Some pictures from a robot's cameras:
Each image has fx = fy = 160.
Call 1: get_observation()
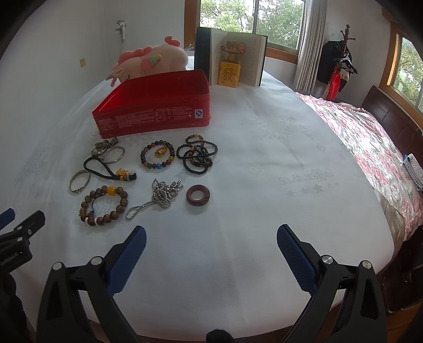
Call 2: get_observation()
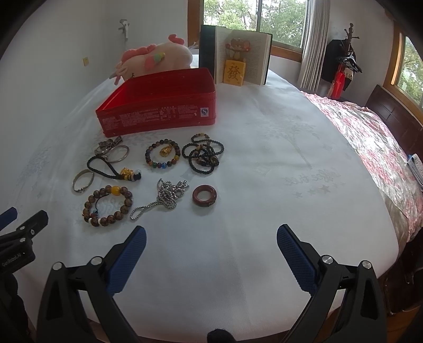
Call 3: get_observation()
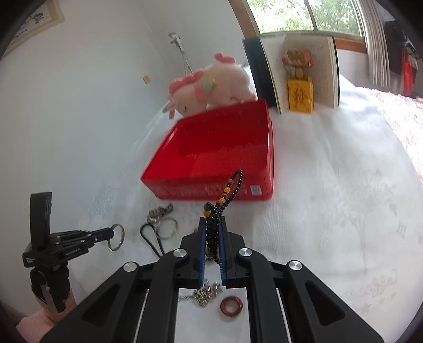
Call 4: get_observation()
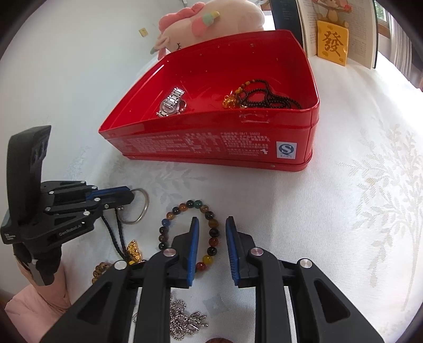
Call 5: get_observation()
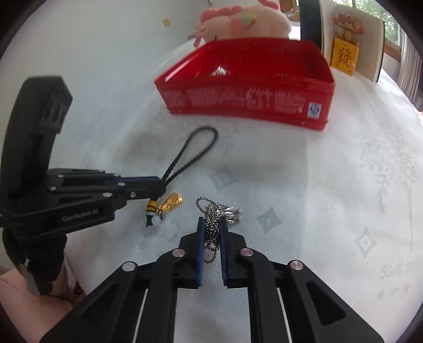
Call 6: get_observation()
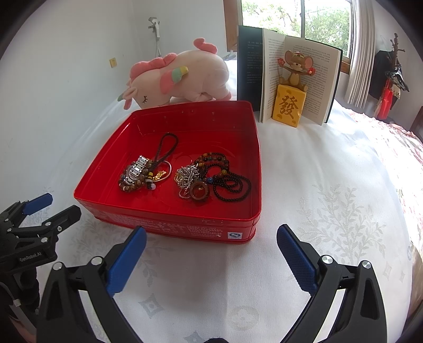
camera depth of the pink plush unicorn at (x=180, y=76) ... 0.325 meters.
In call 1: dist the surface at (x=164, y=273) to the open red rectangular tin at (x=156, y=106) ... 0.268 meters.
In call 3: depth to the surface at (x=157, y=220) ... 0.313 meters.
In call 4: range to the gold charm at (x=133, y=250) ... 0.147 meters.
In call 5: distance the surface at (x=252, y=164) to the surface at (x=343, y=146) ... 0.119 meters.
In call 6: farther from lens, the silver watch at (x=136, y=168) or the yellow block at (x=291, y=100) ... The yellow block.
